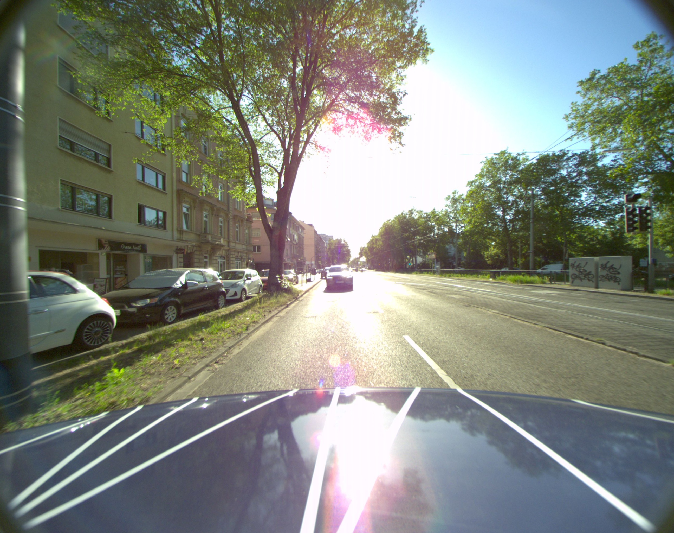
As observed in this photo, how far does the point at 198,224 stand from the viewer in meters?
20.6

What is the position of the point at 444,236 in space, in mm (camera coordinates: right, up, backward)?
(29795, 9036, -66466)

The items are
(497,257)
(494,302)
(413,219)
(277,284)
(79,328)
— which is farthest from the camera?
(413,219)

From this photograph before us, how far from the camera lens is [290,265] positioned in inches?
2152

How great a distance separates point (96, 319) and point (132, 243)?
12.7 metres

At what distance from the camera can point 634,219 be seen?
10.4m

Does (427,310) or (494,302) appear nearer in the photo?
(427,310)

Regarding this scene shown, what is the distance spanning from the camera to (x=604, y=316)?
6501mm

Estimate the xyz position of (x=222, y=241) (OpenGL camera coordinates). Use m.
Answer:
(-11.24, 2.65, -23.06)

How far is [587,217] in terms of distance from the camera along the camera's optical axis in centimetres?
2328

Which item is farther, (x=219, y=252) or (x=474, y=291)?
(x=219, y=252)

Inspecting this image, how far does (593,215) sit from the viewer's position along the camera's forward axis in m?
22.5

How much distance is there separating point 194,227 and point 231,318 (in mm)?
15957

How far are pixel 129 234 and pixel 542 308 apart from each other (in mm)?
20384

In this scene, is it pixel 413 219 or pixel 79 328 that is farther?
pixel 413 219

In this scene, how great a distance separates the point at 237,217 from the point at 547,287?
2818 cm

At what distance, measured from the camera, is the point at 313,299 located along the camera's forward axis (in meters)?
12.4

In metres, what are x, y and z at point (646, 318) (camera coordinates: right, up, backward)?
(8.14, -1.31, -6.26)

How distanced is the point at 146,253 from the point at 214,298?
34.7ft

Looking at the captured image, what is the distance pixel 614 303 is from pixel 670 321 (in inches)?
127

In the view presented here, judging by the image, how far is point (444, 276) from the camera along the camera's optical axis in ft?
92.1

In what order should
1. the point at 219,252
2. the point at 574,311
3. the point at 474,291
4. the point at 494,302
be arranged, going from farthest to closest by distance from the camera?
the point at 219,252
the point at 474,291
the point at 494,302
the point at 574,311

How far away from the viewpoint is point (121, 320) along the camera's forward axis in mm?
5397
